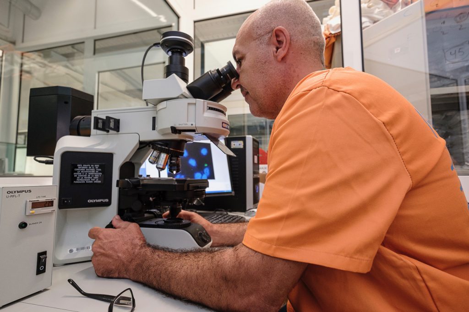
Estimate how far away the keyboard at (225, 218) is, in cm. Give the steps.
Opposite edges: (197, 212), (247, 220)
Real size ≈ 25.3 cm
Size in the image = √((247 − 197)² + (220 − 212)²) = 51 px
Focal length ≈ 270 px
Depth = focal length × real size / size in the image = 270 × 25.3 / 51 = 133.9 cm
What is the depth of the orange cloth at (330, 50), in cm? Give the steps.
Opposite edges: (333, 33), (326, 68)
Real size ≈ 25.1 cm
Size in the image = √((333 − 326)² + (68 − 33)²) = 36 px
Depth = focal length × real size / size in the image = 270 × 25.1 / 36 = 188.2 cm
